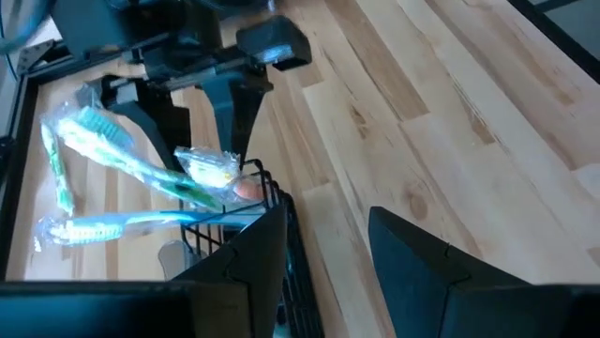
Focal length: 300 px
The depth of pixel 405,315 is 0.08 m.
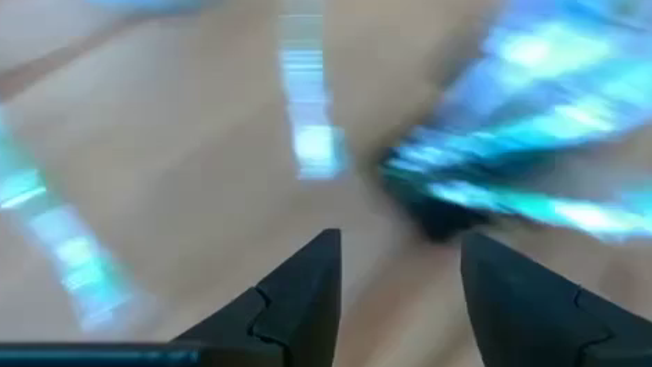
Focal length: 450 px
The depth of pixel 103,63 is 0.29 m.
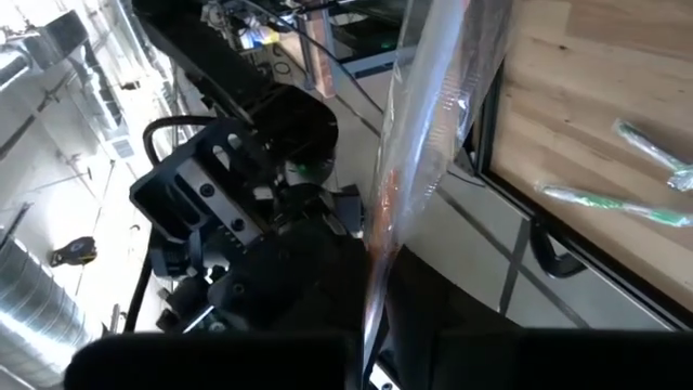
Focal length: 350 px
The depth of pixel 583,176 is 0.45 m.
